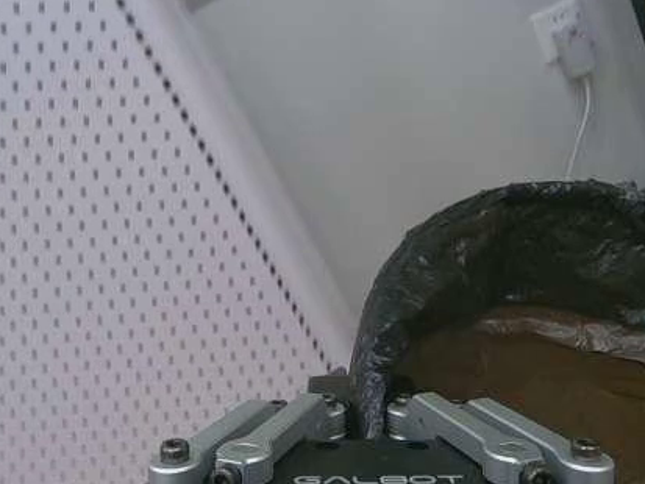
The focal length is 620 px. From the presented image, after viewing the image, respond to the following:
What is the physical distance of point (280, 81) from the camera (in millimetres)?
1004

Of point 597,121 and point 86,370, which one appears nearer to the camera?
point 86,370

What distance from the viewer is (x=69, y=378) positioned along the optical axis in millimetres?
554

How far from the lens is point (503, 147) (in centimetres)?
105.7

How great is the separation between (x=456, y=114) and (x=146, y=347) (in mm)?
692

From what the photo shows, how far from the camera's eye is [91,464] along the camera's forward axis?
57.9 cm

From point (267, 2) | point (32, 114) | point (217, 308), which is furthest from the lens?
point (267, 2)

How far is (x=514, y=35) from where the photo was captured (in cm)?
100.5

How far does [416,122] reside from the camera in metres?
1.04

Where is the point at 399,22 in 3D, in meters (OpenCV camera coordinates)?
(0.123, -0.352, 0.989)

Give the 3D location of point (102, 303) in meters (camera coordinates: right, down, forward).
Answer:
(-0.192, 0.054, 0.537)

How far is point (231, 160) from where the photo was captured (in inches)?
20.88

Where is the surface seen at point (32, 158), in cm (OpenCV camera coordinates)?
(-23.6, -6.8, 50.0)

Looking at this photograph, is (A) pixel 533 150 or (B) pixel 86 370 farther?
(A) pixel 533 150

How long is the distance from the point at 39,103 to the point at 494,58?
756 mm

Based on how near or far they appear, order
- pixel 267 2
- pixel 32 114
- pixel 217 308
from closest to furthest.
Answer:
pixel 32 114 < pixel 217 308 < pixel 267 2

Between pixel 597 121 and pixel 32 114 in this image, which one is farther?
pixel 597 121

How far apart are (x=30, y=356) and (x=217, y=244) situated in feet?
0.65

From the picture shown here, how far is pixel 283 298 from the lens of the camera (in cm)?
55.1

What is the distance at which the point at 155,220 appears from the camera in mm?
521

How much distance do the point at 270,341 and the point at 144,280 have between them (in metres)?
0.12

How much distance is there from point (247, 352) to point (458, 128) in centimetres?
63.9

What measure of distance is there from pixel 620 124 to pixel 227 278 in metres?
0.83
